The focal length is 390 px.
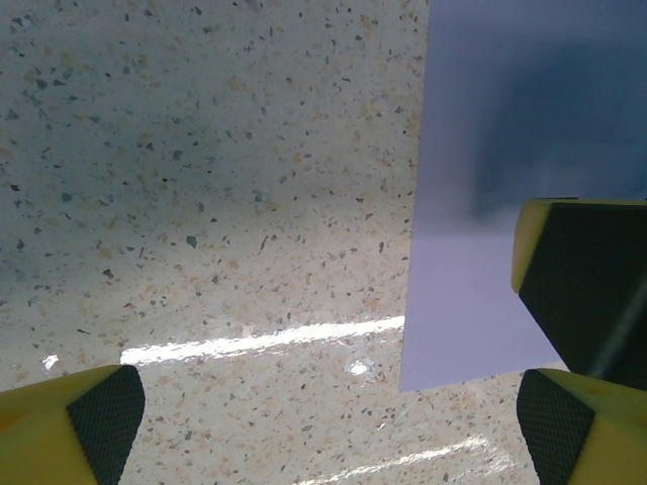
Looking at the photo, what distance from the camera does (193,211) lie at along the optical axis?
0.132 meters

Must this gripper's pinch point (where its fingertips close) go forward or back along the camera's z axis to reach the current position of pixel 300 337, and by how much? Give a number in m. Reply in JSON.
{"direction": "forward", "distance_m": 0.063}

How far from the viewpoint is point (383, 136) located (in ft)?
0.496

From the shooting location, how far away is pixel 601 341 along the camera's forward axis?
0.116m

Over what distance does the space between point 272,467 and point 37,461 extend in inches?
4.70

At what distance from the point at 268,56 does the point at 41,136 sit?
2.87 inches

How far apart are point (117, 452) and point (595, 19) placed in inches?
9.47

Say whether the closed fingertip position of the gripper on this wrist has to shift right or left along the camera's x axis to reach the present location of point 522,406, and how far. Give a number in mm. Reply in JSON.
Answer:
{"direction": "right", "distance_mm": 45}

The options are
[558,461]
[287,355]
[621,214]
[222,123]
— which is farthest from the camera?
[287,355]

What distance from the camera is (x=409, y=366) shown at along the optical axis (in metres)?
0.178

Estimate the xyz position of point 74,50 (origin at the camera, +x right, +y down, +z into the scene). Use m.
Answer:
(-0.072, -0.055, 0.112)

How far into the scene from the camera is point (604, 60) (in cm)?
18.3

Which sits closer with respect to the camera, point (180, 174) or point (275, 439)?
point (180, 174)

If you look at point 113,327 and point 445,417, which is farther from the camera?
point 445,417

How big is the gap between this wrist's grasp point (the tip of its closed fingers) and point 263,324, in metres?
0.061

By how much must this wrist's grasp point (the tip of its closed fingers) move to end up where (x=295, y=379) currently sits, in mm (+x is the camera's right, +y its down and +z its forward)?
(-12, 21, 66)

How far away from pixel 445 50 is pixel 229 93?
86 mm

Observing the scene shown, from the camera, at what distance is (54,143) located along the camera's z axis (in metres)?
0.115

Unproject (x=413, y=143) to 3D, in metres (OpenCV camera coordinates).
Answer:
(0.036, -0.039, 0.156)

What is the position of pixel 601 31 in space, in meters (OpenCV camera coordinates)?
(0.127, -0.097, 0.179)

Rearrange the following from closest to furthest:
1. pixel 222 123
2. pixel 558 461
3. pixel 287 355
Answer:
pixel 558 461 → pixel 222 123 → pixel 287 355

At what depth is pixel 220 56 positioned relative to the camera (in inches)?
4.94

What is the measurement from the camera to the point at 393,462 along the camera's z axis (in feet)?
0.612

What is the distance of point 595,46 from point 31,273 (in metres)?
0.245

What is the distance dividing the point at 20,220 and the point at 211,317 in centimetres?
6.5

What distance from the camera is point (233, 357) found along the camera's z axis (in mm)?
147
